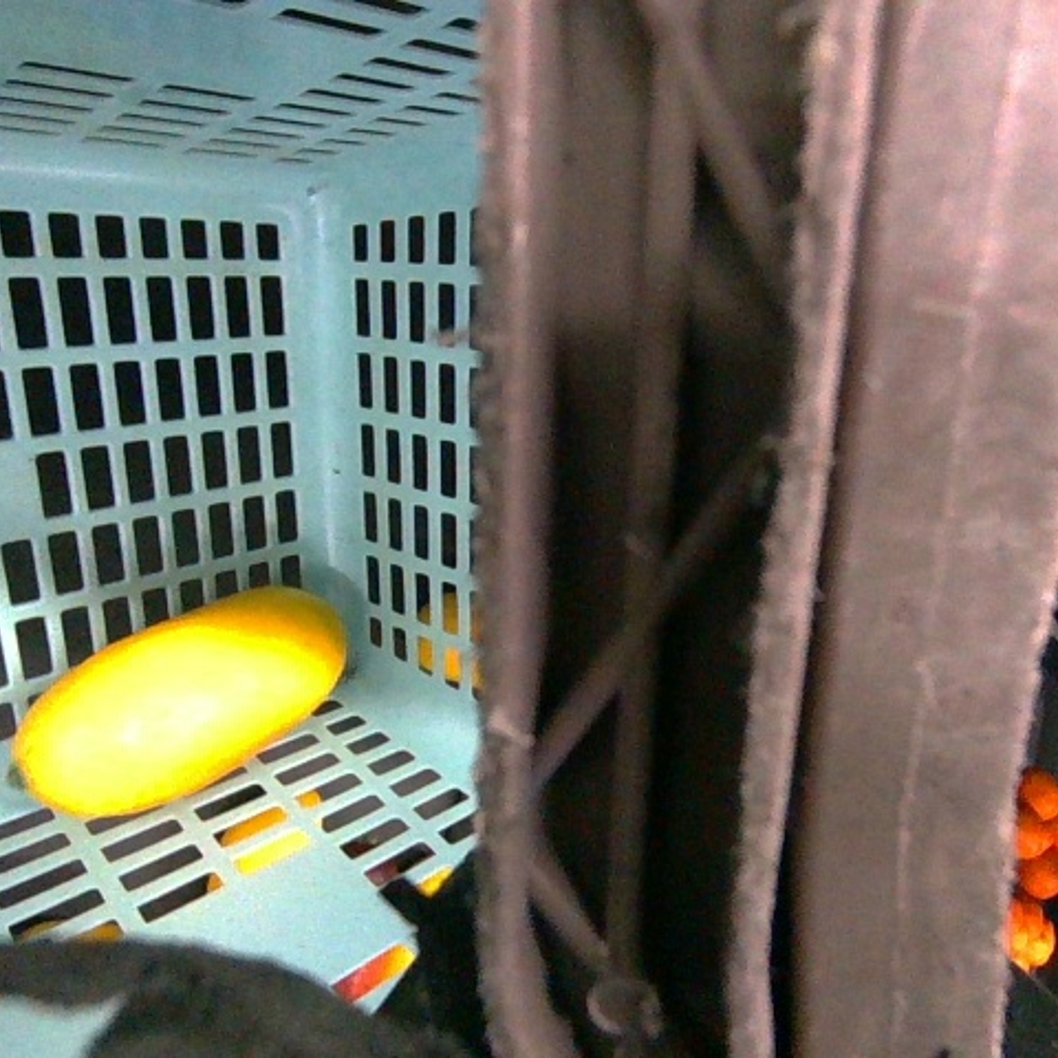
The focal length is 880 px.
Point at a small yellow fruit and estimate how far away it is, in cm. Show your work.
Pixel: (188, 695)
Edge pixels: (146, 630), (219, 776)
Size in the image = √((219 - 146)² + (776 - 630)²) = 163 px
Real size ≈ 5.5 cm
Distance from the camera = focal length × real size / size in the image = 880 × 5.5 / 163 = 29.7 cm
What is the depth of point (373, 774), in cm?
31.0
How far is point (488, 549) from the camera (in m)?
0.076
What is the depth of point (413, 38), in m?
0.182
